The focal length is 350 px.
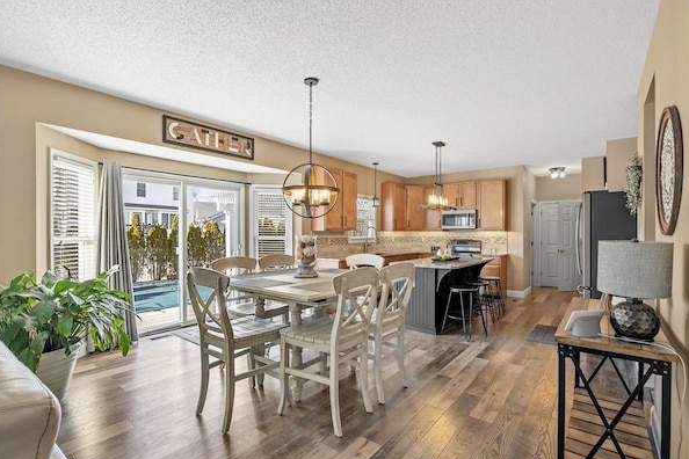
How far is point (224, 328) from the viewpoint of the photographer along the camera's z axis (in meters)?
2.27

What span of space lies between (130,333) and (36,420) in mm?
3621

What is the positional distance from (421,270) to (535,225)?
4961 mm

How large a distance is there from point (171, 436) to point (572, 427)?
2.49 m

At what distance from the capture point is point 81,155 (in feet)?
11.8

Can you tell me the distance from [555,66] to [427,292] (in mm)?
2674

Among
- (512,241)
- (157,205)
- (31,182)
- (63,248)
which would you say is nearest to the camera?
(31,182)

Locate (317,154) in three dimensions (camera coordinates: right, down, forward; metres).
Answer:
(-0.43, -1.18, 5.62)

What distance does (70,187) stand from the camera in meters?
3.48

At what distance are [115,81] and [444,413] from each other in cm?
362

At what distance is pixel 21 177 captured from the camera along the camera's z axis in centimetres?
278

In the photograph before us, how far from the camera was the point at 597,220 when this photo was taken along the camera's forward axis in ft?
11.7

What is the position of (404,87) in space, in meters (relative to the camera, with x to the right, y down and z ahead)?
(0.52, -1.23, 3.06)

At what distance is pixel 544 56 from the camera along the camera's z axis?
2.51 metres

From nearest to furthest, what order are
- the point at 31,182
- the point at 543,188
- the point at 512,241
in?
the point at 31,182 → the point at 512,241 → the point at 543,188

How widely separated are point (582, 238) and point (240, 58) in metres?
3.79

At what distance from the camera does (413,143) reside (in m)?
4.95

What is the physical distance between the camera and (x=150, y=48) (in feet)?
7.90

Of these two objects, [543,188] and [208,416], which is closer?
[208,416]

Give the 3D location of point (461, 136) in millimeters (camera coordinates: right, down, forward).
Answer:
(1523, -1214, 4600)

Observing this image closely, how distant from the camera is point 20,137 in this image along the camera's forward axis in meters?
2.76

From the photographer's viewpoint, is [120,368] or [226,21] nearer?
[226,21]

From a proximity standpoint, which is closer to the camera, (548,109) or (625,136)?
(548,109)
